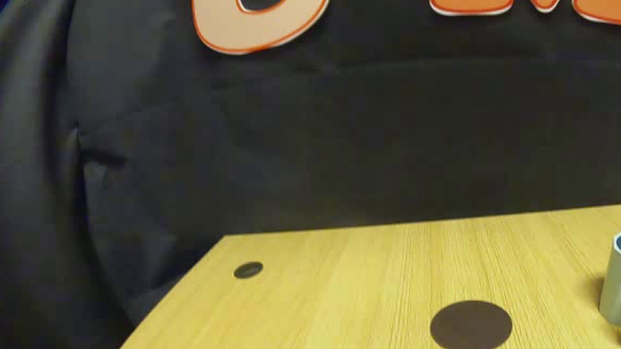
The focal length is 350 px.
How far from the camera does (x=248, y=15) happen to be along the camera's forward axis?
0.52 meters

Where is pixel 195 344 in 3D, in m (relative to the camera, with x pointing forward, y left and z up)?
(0.397, 0.178, -0.236)

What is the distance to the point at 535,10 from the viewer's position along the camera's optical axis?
373 mm

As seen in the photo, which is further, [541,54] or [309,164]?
[309,164]

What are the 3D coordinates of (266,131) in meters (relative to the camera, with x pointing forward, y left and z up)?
(0.589, 0.079, 0.081)

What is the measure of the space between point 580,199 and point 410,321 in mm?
399

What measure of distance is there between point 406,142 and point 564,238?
298 mm

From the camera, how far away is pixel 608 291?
0.23 metres

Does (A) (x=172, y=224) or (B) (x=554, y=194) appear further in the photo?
(A) (x=172, y=224)

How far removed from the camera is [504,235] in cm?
44.8

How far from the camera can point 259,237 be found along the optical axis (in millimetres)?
671

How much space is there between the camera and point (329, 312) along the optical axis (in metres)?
0.40

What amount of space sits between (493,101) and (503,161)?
11.2cm

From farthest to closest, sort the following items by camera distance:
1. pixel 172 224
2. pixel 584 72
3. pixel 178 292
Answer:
pixel 172 224 > pixel 178 292 > pixel 584 72

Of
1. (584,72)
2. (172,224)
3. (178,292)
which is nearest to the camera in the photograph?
(584,72)

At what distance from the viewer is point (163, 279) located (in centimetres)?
66.0

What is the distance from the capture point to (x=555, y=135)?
432 millimetres

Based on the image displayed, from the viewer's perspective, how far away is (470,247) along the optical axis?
0.45 m

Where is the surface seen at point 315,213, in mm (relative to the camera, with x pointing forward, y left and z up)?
(625, -9, -80)

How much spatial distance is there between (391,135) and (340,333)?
33.5 cm

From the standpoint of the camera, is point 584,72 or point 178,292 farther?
point 178,292

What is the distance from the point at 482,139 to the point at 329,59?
0.906 feet

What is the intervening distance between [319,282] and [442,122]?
12.79 inches
